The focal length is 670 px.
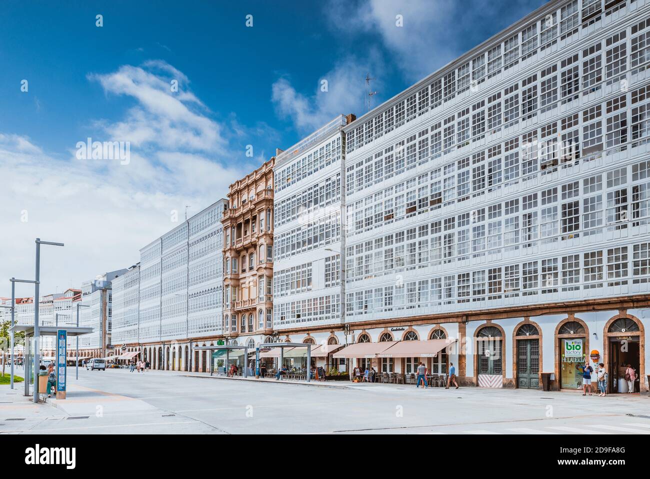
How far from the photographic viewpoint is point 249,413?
2142cm

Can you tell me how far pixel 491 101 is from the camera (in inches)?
1670

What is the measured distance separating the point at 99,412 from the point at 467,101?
31.3m

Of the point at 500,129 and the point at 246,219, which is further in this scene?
the point at 246,219

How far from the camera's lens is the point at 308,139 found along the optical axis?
65.4 meters

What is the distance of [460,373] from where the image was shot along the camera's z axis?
4275 cm

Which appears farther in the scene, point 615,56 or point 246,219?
point 246,219

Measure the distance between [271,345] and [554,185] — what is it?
27.9 meters

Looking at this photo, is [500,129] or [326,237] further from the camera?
[326,237]

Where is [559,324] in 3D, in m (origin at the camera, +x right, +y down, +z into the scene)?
(12.70, 4.61, 36.25)

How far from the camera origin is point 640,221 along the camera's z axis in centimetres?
3238

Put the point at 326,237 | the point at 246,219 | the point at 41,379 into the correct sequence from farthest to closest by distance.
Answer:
the point at 246,219 > the point at 326,237 > the point at 41,379

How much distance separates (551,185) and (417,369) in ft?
56.3

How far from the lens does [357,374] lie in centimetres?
5028

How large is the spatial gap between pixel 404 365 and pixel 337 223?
14613 mm

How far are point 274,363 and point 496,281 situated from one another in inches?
1292

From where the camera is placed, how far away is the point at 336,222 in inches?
2276

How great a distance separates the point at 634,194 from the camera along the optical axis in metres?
32.9

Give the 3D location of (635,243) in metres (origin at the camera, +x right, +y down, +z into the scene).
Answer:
(15.08, 0.17, 32.44)

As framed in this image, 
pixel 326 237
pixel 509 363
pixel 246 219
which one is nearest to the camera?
pixel 509 363

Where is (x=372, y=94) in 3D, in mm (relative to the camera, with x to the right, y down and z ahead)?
(4110, -12613, 58156)

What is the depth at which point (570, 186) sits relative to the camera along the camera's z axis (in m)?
36.3
